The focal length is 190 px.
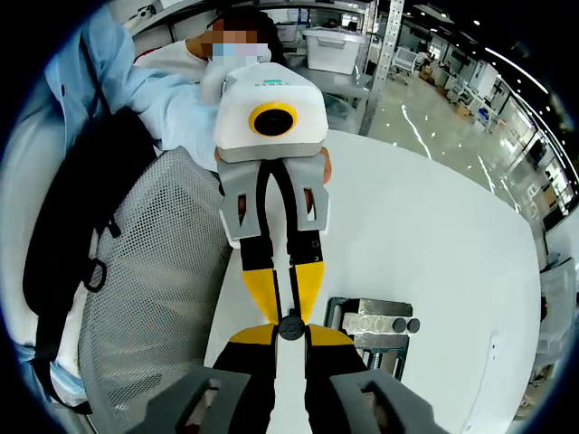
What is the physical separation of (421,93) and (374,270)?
159.34 inches

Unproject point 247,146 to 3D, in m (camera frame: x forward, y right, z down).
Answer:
(0.115, -0.030, -0.055)

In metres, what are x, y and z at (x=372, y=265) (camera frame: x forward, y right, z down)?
(0.270, 0.122, 0.053)

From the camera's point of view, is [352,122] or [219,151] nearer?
[219,151]

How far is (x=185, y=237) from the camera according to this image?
25.0 centimetres

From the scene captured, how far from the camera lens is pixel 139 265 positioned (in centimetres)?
19.0

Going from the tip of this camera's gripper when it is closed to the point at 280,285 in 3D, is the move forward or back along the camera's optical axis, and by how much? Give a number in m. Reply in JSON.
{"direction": "forward", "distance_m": 0.132}

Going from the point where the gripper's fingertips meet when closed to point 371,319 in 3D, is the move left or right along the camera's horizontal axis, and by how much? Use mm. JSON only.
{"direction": "right", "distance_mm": 88}

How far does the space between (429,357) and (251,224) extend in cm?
33.8

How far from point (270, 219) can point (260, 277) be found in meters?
0.184

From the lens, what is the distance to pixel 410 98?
7.022 ft

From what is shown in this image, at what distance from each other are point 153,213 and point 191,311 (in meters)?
0.191

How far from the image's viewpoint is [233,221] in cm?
12.9

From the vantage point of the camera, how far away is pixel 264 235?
0.132m

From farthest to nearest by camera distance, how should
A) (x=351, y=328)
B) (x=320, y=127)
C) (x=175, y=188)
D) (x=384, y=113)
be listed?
(x=384, y=113) → (x=175, y=188) → (x=351, y=328) → (x=320, y=127)

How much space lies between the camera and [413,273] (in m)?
0.263

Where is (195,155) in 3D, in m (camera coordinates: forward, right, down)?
(0.205, -0.121, -0.094)

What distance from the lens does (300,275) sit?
0.424ft

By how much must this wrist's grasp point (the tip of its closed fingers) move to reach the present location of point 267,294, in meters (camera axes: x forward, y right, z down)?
(-0.002, -0.021, -0.018)

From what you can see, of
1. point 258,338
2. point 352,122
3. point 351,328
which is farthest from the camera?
point 352,122

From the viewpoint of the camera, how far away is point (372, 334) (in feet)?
0.613

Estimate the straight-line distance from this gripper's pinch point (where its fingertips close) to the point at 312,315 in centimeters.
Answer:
12.7

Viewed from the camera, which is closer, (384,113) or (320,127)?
(320,127)

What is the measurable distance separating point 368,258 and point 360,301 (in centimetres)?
8.8

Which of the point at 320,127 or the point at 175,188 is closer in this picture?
the point at 320,127

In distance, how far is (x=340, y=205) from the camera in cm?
31.5

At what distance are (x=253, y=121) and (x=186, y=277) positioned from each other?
0.874 ft
